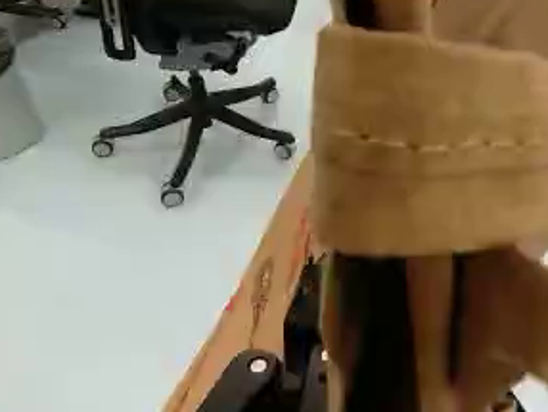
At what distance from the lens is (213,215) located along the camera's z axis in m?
1.454

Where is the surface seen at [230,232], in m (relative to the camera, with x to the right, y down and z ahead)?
(-0.119, 0.077, 1.393)

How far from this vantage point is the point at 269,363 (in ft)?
0.441

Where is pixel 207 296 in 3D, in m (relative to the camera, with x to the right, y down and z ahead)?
(-0.161, 0.229, 1.245)

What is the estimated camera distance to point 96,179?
5.397 feet

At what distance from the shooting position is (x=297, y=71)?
6.779 feet

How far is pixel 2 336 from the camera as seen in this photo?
4.096 feet

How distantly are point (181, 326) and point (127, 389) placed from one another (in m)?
0.169

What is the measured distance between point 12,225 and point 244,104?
876 mm

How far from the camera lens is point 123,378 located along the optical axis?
1121 mm

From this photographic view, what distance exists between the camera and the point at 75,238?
145.3cm

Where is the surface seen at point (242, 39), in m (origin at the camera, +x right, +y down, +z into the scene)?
(-0.080, -0.437, 1.215)

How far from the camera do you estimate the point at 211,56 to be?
47.42 inches

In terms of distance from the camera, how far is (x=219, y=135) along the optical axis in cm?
175.4

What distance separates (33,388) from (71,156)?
0.862 m
